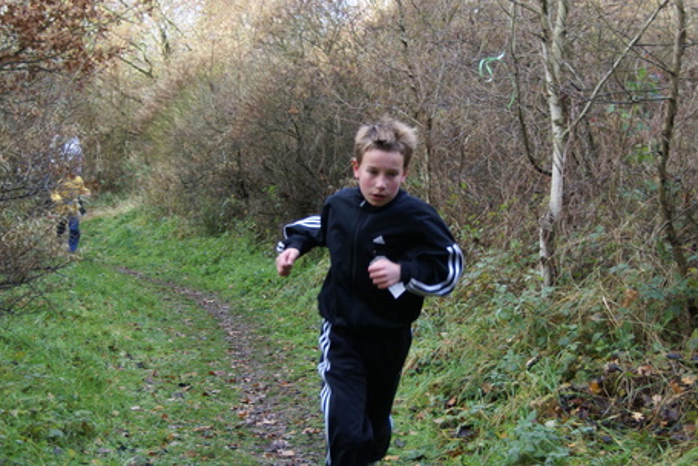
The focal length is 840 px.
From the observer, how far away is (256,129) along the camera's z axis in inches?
687

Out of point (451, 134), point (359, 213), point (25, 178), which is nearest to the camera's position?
point (359, 213)

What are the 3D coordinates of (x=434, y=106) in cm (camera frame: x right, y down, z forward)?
(113, -165, 1102)

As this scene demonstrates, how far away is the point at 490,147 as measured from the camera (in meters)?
10.6

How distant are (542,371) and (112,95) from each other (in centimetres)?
2685

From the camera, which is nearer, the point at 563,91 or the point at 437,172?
the point at 563,91

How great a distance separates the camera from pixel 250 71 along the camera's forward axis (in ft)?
59.9

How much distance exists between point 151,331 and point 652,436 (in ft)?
23.9

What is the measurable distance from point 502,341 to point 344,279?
3435mm

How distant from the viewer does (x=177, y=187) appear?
71.7ft

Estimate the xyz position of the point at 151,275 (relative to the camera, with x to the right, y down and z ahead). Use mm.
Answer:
(-4134, 887, 17802)

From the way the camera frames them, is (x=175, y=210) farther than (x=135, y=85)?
No

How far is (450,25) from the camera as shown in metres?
11.8

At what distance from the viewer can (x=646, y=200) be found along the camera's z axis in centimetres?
746

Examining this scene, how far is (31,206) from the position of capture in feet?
29.9

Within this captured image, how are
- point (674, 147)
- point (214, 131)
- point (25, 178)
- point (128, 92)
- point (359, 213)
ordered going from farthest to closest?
point (128, 92)
point (214, 131)
point (25, 178)
point (674, 147)
point (359, 213)

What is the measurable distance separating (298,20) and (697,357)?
12.4 meters

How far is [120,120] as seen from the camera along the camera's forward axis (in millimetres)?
30776

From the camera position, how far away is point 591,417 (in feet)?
19.4

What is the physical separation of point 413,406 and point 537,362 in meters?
1.20

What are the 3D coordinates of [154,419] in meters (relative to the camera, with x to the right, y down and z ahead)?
(-1.64, 1.57, 7.14)

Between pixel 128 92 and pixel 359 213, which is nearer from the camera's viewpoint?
pixel 359 213

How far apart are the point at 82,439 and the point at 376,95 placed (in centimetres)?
920
